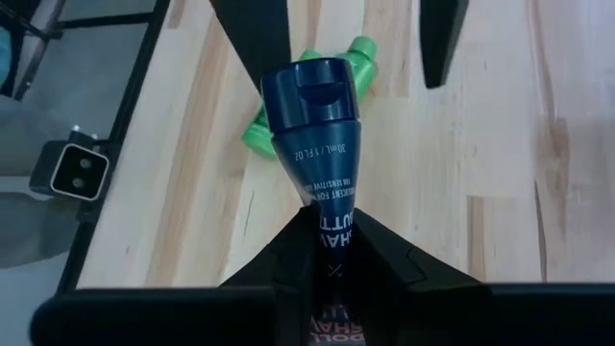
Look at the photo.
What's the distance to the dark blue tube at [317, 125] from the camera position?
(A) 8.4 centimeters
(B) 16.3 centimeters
A
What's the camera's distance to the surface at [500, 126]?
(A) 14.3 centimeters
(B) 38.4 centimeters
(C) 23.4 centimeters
C
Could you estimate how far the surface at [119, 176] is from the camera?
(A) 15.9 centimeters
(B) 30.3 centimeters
B
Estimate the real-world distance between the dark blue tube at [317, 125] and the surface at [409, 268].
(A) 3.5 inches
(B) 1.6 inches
B
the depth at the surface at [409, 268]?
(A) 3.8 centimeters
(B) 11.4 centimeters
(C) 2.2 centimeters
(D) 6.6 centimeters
D
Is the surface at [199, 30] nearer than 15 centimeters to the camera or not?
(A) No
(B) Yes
A
